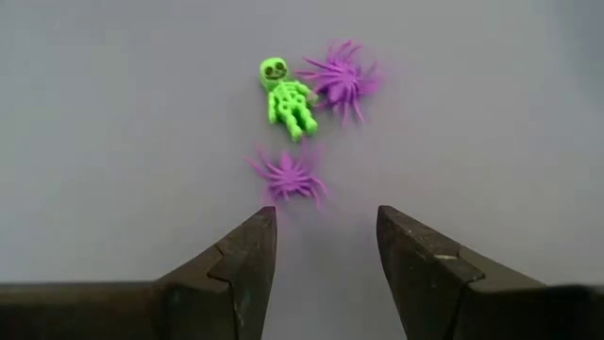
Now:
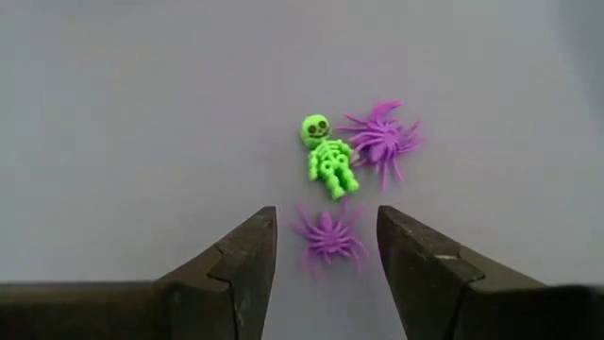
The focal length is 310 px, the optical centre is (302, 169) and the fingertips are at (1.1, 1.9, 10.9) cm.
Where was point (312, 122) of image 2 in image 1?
[269, 64]
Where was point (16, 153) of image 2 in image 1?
out of view
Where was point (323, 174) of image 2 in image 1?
[281, 114]
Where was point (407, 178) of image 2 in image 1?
[368, 120]
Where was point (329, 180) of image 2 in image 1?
[287, 120]
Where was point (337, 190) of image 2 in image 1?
[295, 129]
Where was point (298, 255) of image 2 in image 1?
[257, 195]
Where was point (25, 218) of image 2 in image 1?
out of view
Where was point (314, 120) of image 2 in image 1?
[271, 62]
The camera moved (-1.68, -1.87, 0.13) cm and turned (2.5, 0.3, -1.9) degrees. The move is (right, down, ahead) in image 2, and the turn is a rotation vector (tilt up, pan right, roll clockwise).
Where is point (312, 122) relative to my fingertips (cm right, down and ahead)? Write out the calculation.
Same point in image 1: (269, 64)
Lens distortion: small
With the camera's turn undone = (269, 64) rotated by (-2.5, -0.3, 1.9) degrees = (271, 78)
Parallax in y = 78 - 122 = -44 px
Pixels from centre = 78 - 169 = -91 px
Depth = (focal length * move down - pixels from centre * move ahead) / parallax = (310 * (-1.87) - (-91) * 0.13) / (-44) = (-579.7 - (-11.83)) / (-44) = -567.87 / (-44) = 12.9 cm
Right of the camera = (x - centre x) * depth / focal length = (312 - 302) * 12.9 / 310 = 0.4 cm
Down from the camera = (y - centre y) * depth / focal length = (122 - 169) * 12.9 / 310 = -2.0 cm
Offset = (right, down, depth) - fingertips = (0.4, -2.0, 12.9) - (1.1, 1.9, 10.9) = (-0.7, -3.9, 2.0) cm
Between the fingers? no
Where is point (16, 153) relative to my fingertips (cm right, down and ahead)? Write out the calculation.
Same point in image 1: out of view, so can't triangulate
Depth by eye: about 12.8 cm
Right of the camera: about -12.0 cm
Down from the camera: about -0.7 cm
Offset = (right, down, depth) - fingertips = (-12.0, -0.7, 12.8) - (1.1, 1.9, 10.9) = (-13.1, -2.6, 1.9) cm
Between the fingers? no
